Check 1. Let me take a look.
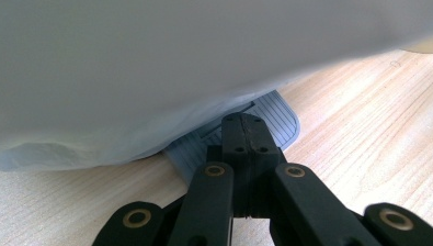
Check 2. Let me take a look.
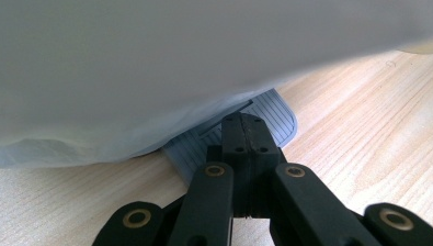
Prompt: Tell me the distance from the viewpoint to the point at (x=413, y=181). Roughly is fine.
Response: About 13 centimeters from the camera.

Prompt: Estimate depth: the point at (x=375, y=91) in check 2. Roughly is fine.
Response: About 17 centimeters from the camera.

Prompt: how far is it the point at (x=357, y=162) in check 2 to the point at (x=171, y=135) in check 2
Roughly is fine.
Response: Estimated: 11 centimeters.

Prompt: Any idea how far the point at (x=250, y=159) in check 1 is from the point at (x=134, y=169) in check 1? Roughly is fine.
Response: ~6 centimeters

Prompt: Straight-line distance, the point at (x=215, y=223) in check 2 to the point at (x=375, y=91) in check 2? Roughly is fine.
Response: It comes to 17 centimeters.

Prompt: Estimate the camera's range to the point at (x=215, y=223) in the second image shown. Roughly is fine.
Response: I'd say 5 centimeters.

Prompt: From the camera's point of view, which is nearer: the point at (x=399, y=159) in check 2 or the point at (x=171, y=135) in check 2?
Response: I'd say the point at (x=171, y=135) in check 2.

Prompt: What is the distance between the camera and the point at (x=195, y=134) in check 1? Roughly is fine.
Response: I'd estimate 11 centimeters.

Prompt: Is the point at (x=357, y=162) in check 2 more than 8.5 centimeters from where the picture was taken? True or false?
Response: True.

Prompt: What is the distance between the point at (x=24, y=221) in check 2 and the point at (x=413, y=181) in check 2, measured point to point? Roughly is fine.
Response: Roughly 19 centimeters in a straight line.

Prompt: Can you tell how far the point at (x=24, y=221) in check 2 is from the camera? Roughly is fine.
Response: Approximately 10 centimeters.

